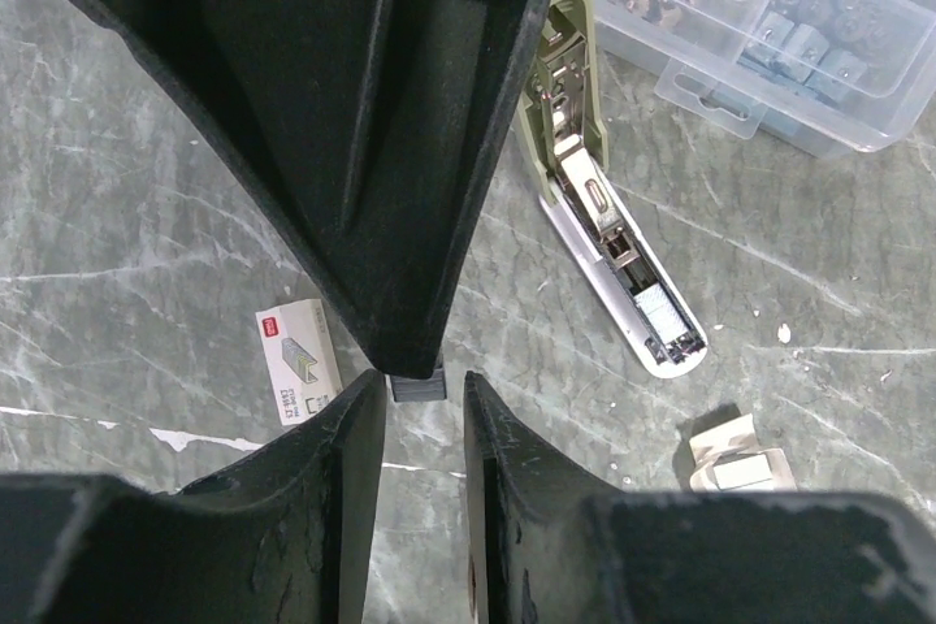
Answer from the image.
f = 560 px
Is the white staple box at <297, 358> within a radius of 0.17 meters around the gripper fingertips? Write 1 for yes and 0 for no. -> 1
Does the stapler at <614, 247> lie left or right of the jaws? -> Right
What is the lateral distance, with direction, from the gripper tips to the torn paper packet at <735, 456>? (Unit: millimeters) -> 136 millimeters right
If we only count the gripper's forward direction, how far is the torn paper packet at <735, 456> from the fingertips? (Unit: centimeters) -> About 3.0 centimeters
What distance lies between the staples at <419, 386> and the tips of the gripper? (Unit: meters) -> About 0.019 meters
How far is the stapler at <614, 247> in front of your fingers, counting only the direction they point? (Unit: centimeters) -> About 8.8 centimeters
